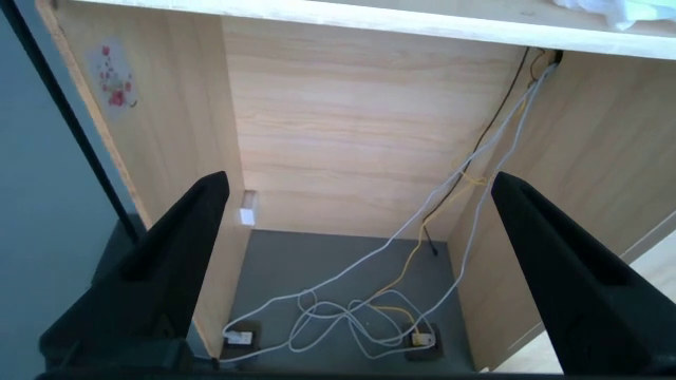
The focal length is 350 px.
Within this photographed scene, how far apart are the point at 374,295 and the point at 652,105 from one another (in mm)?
863

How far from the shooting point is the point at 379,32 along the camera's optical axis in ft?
2.584

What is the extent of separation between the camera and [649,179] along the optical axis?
548mm

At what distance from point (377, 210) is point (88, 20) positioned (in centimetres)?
97.3

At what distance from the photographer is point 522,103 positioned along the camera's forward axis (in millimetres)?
868

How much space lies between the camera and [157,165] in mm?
545

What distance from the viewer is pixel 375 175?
1.098 m

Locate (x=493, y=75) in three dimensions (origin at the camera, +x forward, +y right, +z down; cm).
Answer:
(84.7, 38.8, -30.6)

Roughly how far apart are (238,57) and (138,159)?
0.443 metres

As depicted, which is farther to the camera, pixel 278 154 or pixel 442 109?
pixel 278 154

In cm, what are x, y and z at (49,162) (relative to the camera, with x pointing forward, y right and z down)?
(129.3, -108.8, -14.1)

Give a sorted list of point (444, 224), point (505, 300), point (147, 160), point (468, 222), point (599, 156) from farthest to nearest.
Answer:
point (444, 224), point (468, 222), point (505, 300), point (599, 156), point (147, 160)

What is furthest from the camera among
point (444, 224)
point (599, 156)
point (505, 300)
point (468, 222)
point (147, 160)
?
point (444, 224)

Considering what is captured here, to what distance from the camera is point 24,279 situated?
1077 millimetres

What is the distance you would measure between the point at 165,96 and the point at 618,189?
78.2 centimetres

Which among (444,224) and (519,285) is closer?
(519,285)

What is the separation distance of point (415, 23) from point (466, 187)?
0.882 m

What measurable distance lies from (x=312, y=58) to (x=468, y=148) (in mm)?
518

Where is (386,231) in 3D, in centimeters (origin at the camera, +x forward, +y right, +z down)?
(129.9, 18.5, 12.5)

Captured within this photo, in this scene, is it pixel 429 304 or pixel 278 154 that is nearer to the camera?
pixel 278 154

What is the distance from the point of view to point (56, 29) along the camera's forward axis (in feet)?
1.057

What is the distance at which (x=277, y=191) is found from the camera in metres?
1.156

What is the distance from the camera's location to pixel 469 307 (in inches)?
43.63
